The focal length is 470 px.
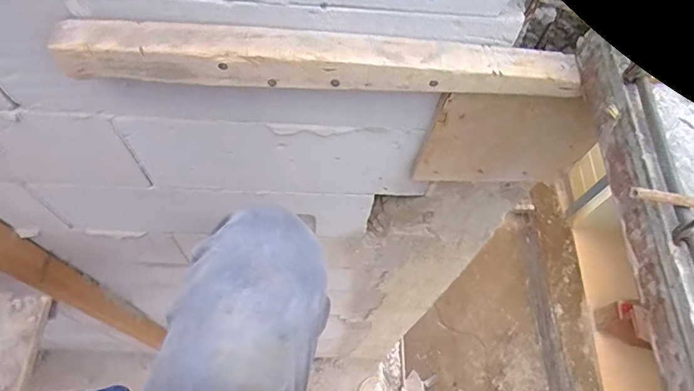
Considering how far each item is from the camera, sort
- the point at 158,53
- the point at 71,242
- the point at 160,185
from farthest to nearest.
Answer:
the point at 71,242
the point at 160,185
the point at 158,53

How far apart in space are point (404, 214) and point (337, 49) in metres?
0.46

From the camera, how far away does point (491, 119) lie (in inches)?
23.22

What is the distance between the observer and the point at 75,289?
47.09 inches

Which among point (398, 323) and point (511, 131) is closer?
point (511, 131)

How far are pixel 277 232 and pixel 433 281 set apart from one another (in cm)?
93.0

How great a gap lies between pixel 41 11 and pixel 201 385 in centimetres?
40.3

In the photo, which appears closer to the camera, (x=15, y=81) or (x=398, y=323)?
(x=15, y=81)

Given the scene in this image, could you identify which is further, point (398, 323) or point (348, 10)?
point (398, 323)

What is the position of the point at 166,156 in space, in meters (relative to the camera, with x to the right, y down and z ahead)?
(-0.276, -0.059, 0.712)

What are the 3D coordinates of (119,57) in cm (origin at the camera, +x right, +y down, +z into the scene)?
(-22.4, -13.5, 45.9)

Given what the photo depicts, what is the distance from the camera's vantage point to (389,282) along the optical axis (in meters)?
1.25

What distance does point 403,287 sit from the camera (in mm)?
1297

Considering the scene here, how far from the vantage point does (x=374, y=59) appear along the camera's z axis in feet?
1.54

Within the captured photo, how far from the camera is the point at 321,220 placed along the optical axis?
0.91m

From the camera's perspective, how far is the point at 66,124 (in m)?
0.64

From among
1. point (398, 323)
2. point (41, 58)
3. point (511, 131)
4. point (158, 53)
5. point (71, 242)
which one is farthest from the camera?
point (398, 323)

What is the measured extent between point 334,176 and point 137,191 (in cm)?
34.5

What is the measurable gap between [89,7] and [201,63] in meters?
0.12

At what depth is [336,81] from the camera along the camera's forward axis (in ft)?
1.63

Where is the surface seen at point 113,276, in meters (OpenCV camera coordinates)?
(-0.599, 0.208, 1.199)

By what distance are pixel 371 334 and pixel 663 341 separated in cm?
154.2

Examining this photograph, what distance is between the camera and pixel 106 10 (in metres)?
0.47
